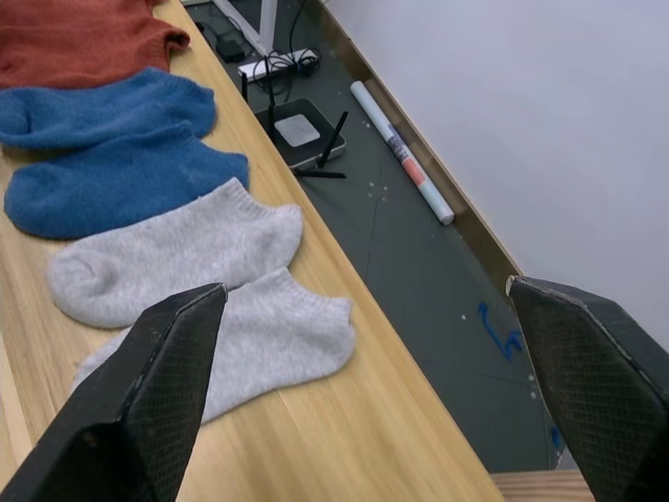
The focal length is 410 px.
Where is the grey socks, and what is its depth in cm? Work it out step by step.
Location: (179, 256)
Opposite edges: (56, 304), (298, 207)
Apparent size = √((298 − 56)² + (304 − 207)²) = 261 px
True size ≈ 19.4 cm
Distance = focal length × true size ÷ apparent size = 410 × 19.4 ÷ 261 = 30.5 cm
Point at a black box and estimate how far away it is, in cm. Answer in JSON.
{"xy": [300, 128], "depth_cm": 120.5}
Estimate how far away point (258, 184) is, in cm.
38.0
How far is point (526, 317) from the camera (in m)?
0.10
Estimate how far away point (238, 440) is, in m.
0.27
